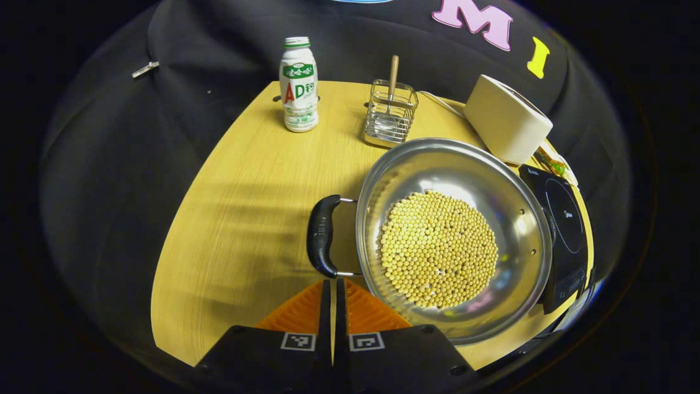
- range to the point at (392,77): 30.1 cm
- 3D dist the point at (392,77) to the point at (353,109): 13.7 cm
- the point at (353,109)/the point at (392,189) farther from lens: the point at (353,109)
- camera range to the point at (448,114): 46.5 cm
- the point at (493,191) to the point at (420,237) dist: 16.1 cm
- the point at (356,301) distance to camera: 10.9 cm
- 3D distance between the point at (392,189) and the point at (356,301): 17.7 cm
- the point at (420,237) distance to camera: 24.2 cm
